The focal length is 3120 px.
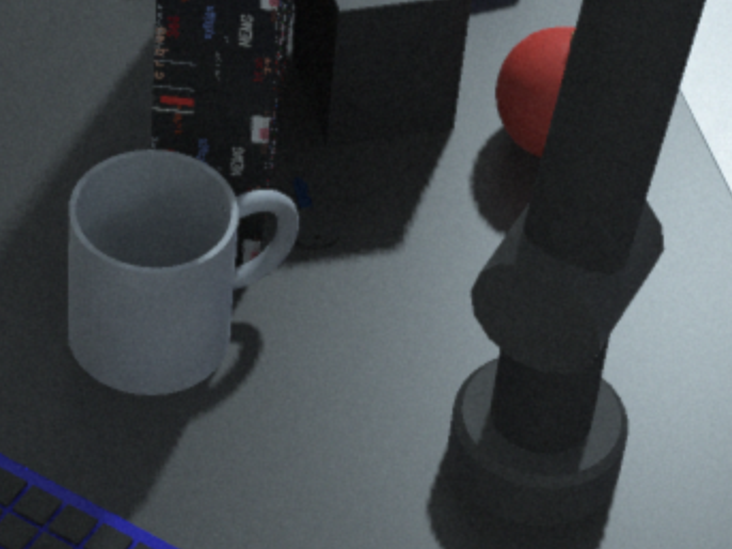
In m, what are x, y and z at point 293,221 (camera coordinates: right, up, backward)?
(-0.034, 0.025, -1.466)

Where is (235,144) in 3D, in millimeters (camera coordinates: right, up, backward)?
(-61, 61, -1456)

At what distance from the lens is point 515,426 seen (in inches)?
55.13

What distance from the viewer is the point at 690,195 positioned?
1.573m

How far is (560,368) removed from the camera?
1344 mm

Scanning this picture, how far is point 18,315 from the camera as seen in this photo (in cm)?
148.6

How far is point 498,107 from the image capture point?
1.565 meters

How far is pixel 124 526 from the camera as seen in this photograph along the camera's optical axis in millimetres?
1388

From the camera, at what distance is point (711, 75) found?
2654mm

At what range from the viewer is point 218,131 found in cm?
145.1

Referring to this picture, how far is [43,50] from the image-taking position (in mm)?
1609
